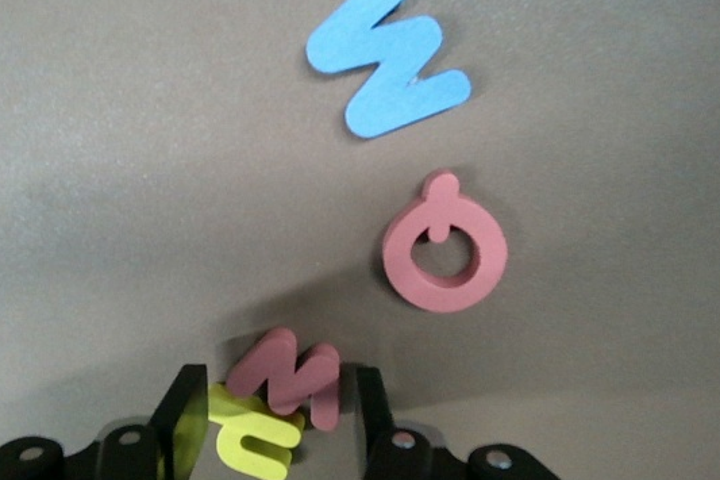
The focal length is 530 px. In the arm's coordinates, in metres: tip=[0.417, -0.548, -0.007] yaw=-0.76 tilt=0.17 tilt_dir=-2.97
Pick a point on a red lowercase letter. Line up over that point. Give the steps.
Red lowercase letter: at (287, 379)
Going straight down, the gripper lands at: (279, 409)
Offset right in the picture ≈ 0.004 m
Offset up in the picture ≈ 0.015 m
Picture right, in the arm's axes = (cos(yaw), sin(yaw)) = (cos(-0.76), sin(-0.76)) = (0.725, -0.689)
Picture up, in the arm's axes = (-sin(yaw), cos(yaw)) = (0.689, 0.725)
Move = offset right × picture right + offset up × picture up = 0.004 × (0.725, -0.689) + 0.015 × (0.689, 0.725) = (0.013, 0.008) m
Target = tip + move = (0.417, -0.548) + (0.013, 0.008) = (0.430, -0.540) m
Distance to move = √(0.013² + 0.008²) = 0.015 m
Already lined up (within 0.02 m)? 0.015 < 0.02, so yes
